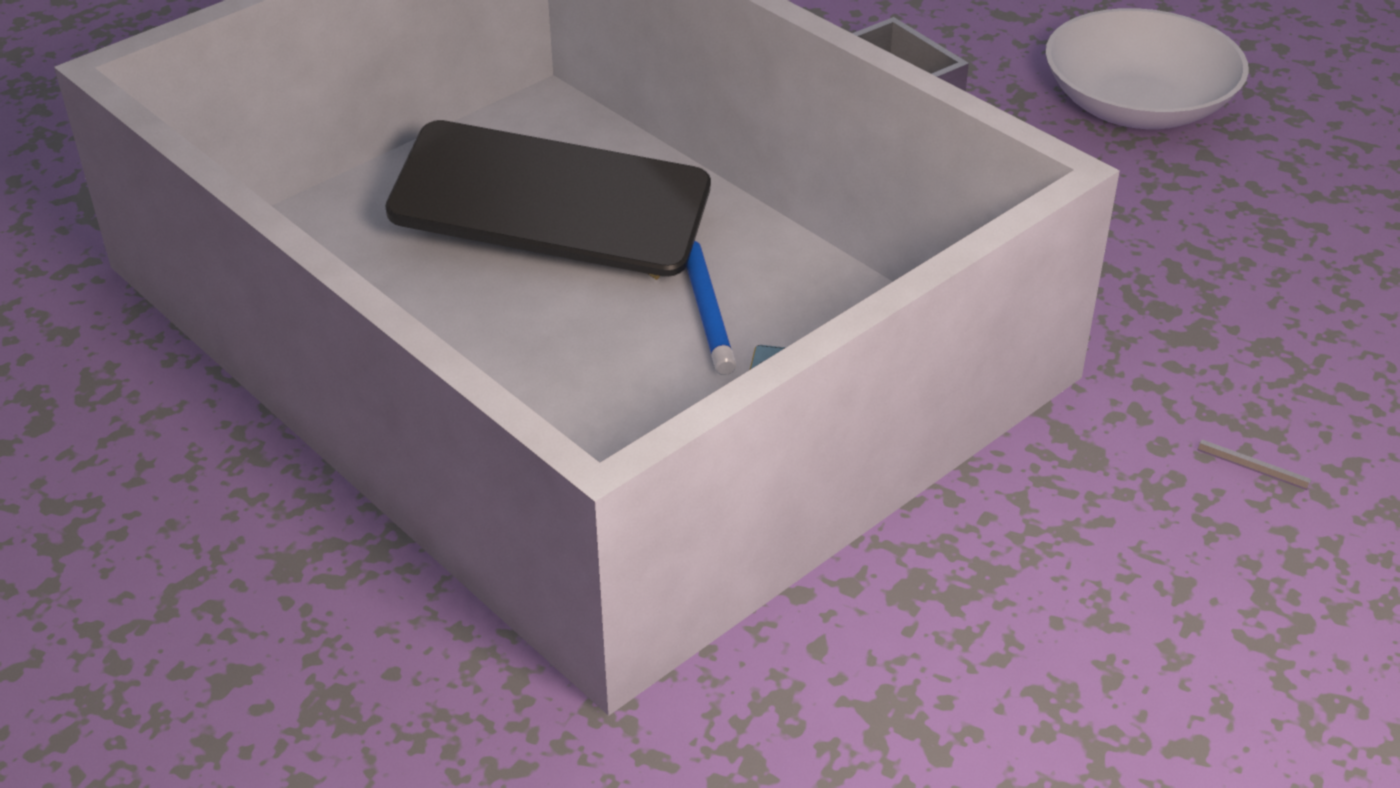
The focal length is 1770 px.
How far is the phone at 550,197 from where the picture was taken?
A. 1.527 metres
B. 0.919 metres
B.
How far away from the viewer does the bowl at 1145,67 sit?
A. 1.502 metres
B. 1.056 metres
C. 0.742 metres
B.
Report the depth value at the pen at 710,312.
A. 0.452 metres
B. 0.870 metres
B.
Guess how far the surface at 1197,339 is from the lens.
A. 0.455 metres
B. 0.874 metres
B.
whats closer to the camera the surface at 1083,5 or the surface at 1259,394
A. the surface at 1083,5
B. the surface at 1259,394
B.
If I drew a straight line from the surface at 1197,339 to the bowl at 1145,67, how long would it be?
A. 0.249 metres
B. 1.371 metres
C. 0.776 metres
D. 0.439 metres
A.
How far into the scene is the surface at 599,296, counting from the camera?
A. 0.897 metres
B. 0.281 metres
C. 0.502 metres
A.
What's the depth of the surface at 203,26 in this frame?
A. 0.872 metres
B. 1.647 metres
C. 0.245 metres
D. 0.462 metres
A.
